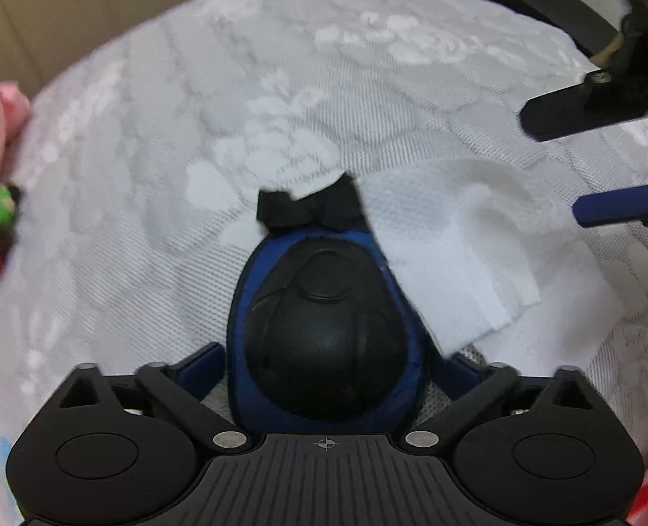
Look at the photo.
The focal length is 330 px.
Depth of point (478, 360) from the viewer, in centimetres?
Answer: 14.1
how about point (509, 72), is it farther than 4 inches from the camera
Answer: yes
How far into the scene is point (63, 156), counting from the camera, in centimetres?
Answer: 25.3
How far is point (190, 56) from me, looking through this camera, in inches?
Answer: 11.8
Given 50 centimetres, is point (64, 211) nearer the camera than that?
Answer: yes
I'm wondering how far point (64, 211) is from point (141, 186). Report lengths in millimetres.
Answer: 90
